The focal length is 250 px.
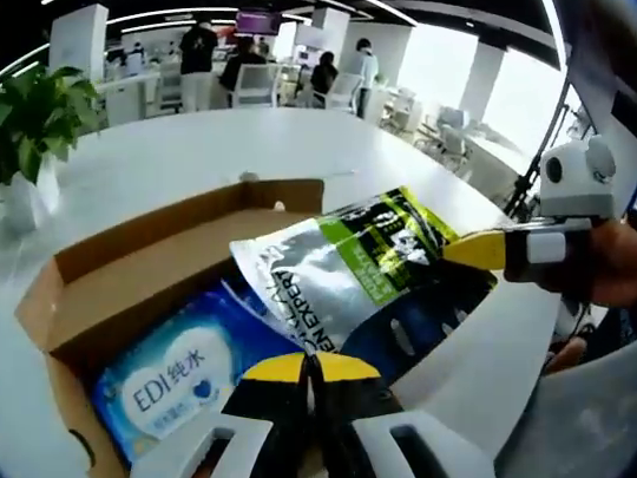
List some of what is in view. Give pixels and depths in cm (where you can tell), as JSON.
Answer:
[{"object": "white table", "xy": [163, 156], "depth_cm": 48.2}, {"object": "potted plant", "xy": [11, 138]}, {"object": "dark blue packet", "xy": [411, 327], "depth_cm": 14.2}, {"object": "blue wipes pack", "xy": [169, 368], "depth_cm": 14.4}, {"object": "open box", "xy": [122, 270], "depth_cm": 20.2}, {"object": "pouch", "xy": [334, 270], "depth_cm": 15.0}]

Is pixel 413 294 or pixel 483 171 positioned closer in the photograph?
pixel 413 294

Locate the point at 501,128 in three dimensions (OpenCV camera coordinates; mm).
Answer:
(3339, -2023, 3308)

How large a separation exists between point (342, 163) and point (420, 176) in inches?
9.37

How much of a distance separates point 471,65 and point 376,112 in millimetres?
2377

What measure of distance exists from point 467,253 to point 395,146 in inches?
30.21

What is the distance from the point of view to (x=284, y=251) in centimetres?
15.1

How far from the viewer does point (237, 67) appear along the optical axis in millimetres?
2031

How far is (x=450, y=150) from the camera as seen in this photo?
3.182 meters

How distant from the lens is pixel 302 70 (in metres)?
3.243

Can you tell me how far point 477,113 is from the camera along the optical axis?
11.847 feet

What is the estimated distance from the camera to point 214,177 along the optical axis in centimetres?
44.3

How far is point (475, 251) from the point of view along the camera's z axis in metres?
0.157

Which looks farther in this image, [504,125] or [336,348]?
[504,125]

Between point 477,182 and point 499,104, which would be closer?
point 477,182

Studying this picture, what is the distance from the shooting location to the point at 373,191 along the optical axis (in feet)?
1.705

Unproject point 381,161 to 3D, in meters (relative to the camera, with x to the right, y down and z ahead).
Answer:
(0.180, -0.222, 0.675)

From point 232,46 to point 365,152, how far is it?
209.01 inches
